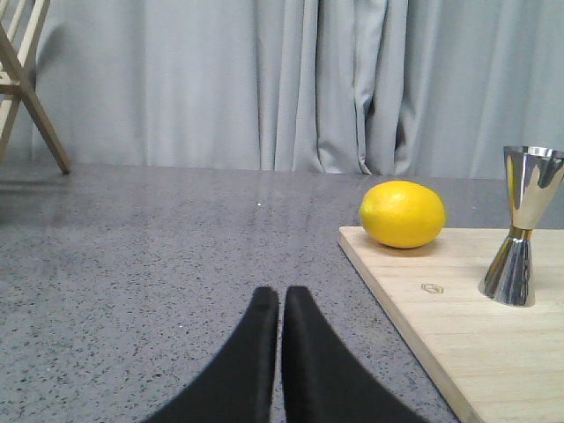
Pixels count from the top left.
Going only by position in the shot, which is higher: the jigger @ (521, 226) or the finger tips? the jigger @ (521, 226)
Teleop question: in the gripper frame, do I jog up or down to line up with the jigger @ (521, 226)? down
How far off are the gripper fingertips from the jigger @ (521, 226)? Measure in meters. 0.275
